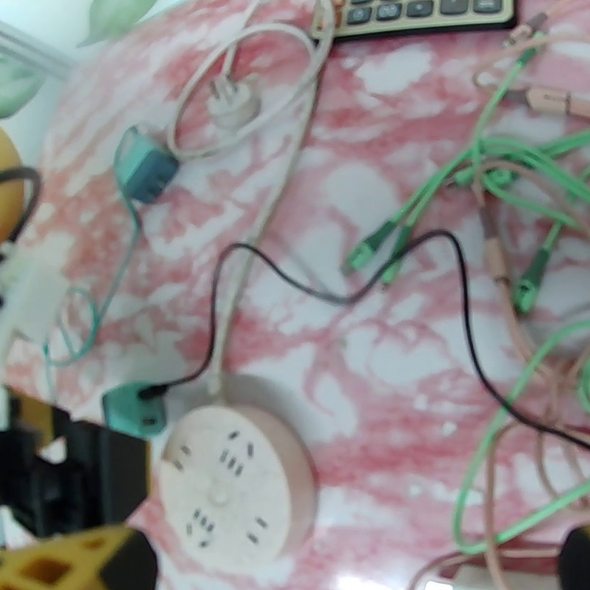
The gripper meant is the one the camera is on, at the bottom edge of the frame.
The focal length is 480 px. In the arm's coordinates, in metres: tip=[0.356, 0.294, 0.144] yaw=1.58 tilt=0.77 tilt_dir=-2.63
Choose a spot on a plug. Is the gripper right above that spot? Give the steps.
Plug: at (132, 410)
Where the gripper would land: (486, 482)
Offset right in the image ~ -0.222 m
Offset up in the image ~ 0.035 m
Image right, in the arm's axes = (cos(yaw), sin(yaw)) = (cos(1.58), sin(1.58)) = (-0.009, 1.000)
Image up, in the arm's axes = (-sin(yaw), cos(yaw)) = (-1.000, -0.009)
Move = offset right * image right + offset up * image up = -0.222 * (-0.009, 1.000) + 0.035 * (-1.000, -0.009) = (-0.033, -0.222) m
Target = tip + move = (0.356, 0.294) + (-0.033, -0.222) = (0.323, 0.072) m
Distance to move = sqrt((-0.033)**2 + (-0.222)**2) = 0.224 m
Lined up (within 0.02 m)? 0.224 >= 0.02, so no
